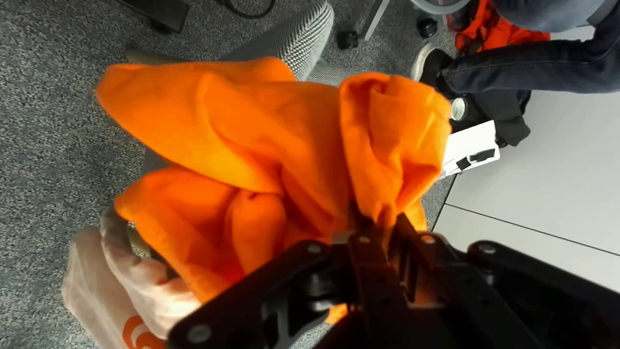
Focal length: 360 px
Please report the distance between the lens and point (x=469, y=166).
154.4 cm

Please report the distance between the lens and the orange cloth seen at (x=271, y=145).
16.3 cm

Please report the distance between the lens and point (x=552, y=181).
138.1 cm

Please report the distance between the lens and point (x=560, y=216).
132.5 cm

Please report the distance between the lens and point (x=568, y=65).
83.4 cm

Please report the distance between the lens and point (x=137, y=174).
91.8 cm

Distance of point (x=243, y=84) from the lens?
17.3 cm

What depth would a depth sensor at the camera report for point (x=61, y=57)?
77.6 cm

